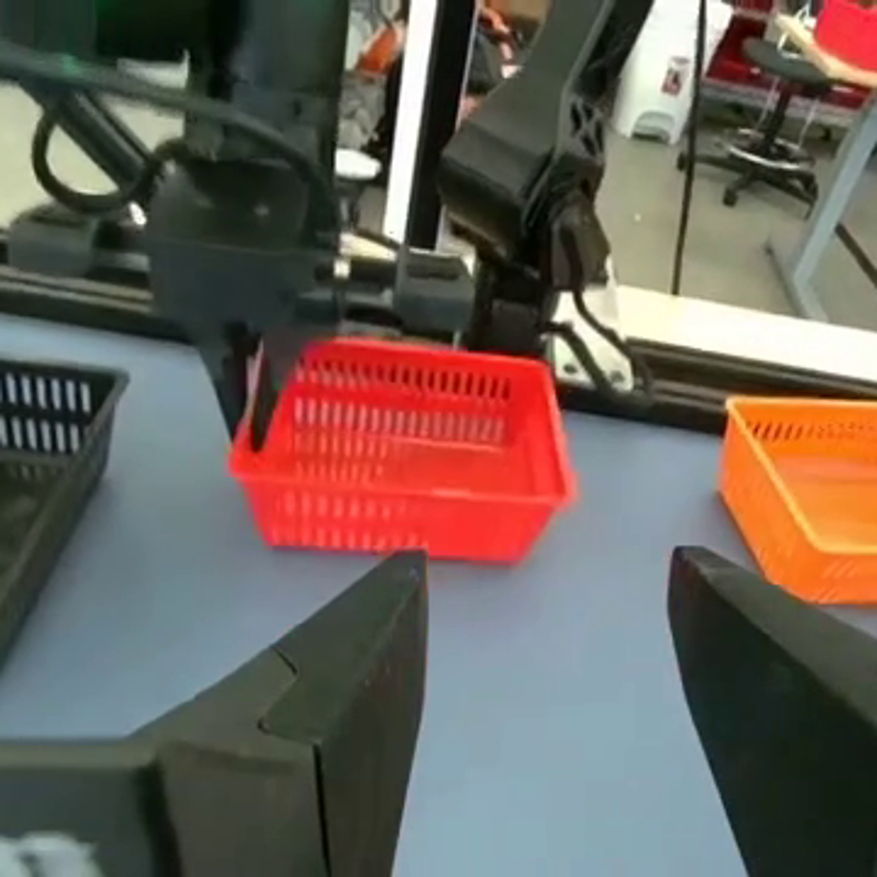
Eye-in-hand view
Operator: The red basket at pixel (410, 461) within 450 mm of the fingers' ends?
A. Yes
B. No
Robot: A
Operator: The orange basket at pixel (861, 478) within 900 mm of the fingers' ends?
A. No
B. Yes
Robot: B
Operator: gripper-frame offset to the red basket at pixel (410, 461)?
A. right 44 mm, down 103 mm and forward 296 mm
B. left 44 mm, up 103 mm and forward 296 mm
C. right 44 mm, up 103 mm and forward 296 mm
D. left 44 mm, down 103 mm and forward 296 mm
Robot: D
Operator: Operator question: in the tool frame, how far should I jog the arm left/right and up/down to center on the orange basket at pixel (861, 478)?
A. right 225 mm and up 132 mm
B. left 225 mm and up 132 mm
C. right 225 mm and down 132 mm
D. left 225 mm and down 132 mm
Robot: C
